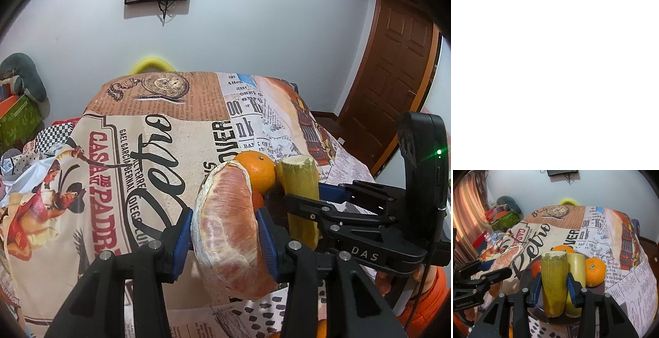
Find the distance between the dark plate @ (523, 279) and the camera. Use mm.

174

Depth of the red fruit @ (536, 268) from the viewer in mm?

163

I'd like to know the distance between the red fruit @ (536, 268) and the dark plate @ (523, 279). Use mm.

48

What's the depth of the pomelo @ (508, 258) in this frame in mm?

117

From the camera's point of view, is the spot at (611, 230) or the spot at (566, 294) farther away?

spot at (611, 230)

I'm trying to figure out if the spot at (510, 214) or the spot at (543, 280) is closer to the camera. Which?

spot at (543, 280)

